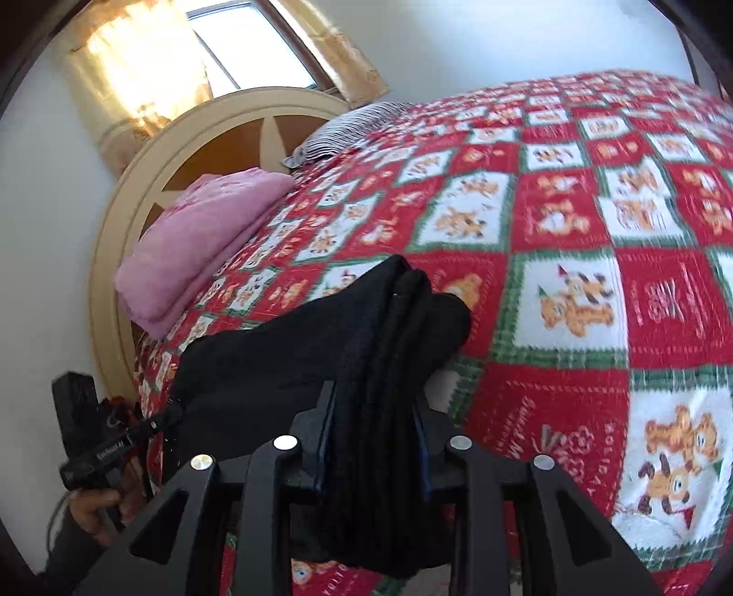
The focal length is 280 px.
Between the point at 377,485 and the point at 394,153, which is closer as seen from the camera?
the point at 377,485

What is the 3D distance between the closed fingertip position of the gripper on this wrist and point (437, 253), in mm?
137

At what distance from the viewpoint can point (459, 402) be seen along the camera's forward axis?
0.136 m

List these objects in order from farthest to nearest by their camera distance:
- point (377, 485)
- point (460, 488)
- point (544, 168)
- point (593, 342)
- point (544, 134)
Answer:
point (544, 134) > point (544, 168) > point (593, 342) > point (377, 485) > point (460, 488)

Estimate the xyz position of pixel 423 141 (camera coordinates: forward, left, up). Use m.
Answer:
(0.463, -0.105, 0.335)

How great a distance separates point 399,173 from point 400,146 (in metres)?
0.214

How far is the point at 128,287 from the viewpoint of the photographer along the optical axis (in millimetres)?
476

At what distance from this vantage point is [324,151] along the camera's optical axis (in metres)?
0.922

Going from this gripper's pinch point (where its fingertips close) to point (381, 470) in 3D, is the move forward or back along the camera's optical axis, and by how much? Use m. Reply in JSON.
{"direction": "back", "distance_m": 0.043}

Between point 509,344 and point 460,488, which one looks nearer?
point 460,488

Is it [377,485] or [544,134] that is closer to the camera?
[377,485]

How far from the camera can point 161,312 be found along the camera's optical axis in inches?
19.79

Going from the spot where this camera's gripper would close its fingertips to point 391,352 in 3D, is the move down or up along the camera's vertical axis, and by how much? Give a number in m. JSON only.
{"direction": "up", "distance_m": 0.022}

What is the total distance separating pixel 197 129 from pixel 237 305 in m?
0.974

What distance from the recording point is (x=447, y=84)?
1481 millimetres

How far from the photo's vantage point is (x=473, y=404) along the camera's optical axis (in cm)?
13.1

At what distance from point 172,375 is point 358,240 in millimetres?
349

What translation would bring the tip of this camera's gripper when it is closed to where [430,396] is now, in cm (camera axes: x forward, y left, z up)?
(1.7, -3.2, -0.7)

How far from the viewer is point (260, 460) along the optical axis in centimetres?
6.7

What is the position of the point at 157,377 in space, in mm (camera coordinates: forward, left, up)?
(427, 414, -120)

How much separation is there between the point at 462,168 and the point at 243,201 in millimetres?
548

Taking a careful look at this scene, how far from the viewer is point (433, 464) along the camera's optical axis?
7.0 centimetres

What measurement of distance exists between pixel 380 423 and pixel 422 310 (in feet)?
0.174

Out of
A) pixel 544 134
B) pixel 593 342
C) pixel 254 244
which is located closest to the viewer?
pixel 593 342

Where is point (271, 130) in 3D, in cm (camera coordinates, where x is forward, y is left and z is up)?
(103.1, 44.7, 84.4)

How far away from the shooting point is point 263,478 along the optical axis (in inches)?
2.34

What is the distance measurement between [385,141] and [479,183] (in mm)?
529
